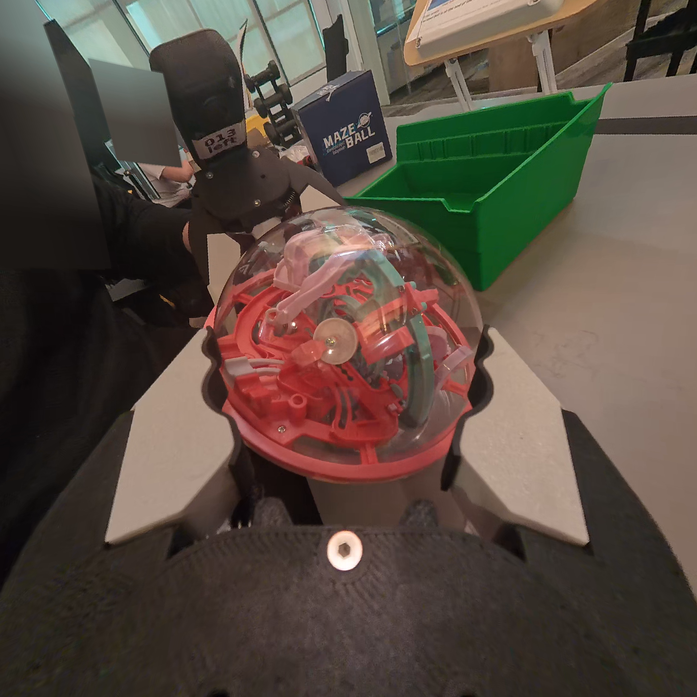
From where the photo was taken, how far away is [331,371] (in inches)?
5.14

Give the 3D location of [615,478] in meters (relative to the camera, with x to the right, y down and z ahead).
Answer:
(0.060, 0.029, 0.065)

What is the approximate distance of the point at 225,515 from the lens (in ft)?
0.226

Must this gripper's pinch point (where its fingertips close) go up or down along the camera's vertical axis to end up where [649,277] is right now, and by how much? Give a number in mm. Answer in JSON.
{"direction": "up", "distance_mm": 44}

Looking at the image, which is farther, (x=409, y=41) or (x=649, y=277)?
(x=409, y=41)

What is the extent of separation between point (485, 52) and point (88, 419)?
5.753 meters

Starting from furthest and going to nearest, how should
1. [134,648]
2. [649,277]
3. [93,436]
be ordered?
[93,436] > [649,277] > [134,648]

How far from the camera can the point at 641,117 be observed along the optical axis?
0.410 meters

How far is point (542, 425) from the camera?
0.257 feet

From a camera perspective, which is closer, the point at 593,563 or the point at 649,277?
the point at 593,563

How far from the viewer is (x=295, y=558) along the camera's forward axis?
4.8 cm

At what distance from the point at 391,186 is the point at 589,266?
34.0 cm

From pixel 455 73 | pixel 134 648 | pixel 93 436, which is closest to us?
pixel 134 648

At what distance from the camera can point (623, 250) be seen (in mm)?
271

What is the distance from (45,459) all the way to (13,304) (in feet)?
0.436

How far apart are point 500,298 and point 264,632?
12.17 inches

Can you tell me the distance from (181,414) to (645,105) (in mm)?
702

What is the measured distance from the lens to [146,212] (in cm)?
37.9

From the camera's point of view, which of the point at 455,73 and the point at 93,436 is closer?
the point at 93,436

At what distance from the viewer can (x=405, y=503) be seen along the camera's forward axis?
19.9cm

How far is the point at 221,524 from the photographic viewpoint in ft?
0.225

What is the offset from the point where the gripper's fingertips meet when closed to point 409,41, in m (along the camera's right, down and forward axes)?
(0.096, -0.467, 0.307)

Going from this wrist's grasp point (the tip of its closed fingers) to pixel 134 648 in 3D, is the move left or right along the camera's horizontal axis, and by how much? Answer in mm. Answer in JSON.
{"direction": "left", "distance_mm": 29}

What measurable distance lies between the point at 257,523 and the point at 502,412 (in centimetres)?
6.8

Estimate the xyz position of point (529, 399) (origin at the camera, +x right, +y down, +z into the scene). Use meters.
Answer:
(0.053, 0.015, 0.086)

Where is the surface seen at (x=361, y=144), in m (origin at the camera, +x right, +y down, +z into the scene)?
(0.028, -0.462, 0.661)

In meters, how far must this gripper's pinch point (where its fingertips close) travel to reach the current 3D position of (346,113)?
0.672
